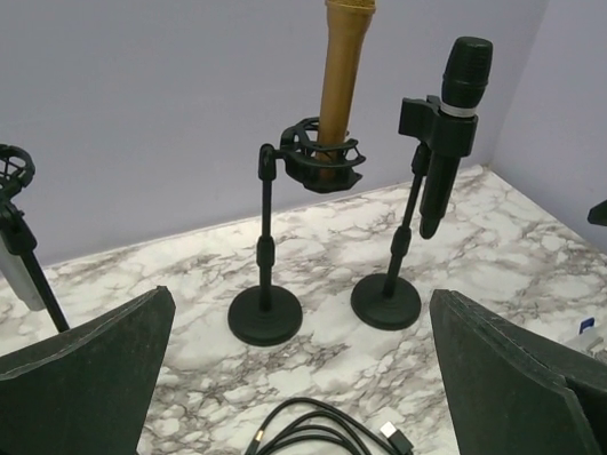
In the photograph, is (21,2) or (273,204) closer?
(21,2)

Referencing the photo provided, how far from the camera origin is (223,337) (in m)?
0.635

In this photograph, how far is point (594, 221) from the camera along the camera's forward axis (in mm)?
424

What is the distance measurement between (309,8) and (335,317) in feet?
1.529

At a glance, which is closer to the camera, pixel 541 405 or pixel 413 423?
pixel 541 405

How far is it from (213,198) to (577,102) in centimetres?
72.0

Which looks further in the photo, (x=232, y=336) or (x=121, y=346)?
(x=232, y=336)

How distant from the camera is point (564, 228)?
0.879m

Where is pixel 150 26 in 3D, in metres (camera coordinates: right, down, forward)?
(-0.202, -0.264, 0.606)

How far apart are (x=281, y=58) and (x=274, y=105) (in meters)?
0.076

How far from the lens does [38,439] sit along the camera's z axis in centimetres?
7.9

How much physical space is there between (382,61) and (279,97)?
0.196 meters

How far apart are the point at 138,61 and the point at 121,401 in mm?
607

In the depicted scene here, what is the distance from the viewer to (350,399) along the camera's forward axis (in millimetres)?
567

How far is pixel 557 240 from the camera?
0.844 m

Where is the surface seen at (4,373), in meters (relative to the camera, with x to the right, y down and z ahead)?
(-0.054, 0.026, 0.081)

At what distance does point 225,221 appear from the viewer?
84.8cm

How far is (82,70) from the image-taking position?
60.3 centimetres

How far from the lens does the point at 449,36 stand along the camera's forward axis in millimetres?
814

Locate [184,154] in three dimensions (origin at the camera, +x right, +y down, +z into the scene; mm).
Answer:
(-191, -116, 736)

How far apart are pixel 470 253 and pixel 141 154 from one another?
0.586 metres

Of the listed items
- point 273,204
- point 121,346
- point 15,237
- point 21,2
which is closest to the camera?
point 121,346

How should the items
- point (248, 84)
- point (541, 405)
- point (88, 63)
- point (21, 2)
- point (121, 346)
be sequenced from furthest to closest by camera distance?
point (248, 84) > point (88, 63) > point (21, 2) > point (121, 346) > point (541, 405)
